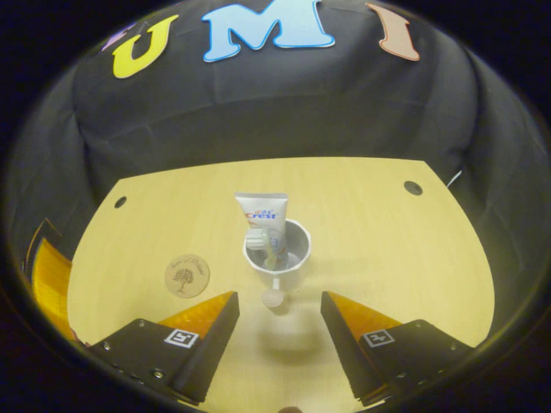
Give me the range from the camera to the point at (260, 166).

In this image, the depth of the point at (260, 166) is roughly 46.7 centimeters.

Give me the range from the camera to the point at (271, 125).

In this image, the depth of the point at (271, 125) is roughly 47.0 centimeters.

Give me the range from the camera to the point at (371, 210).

In this image, the depth of the point at (371, 210) is roughly 31.9 centimeters.

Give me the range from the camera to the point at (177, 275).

In this image, the depth of the point at (177, 275) is roughly 25.7 centimeters.

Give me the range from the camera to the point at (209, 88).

In this image, the depth of the point at (209, 88) is roughly 38.6 centimeters.

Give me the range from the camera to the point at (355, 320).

In this image, the depth of the point at (355, 320) is roughly 8.4 centimeters.

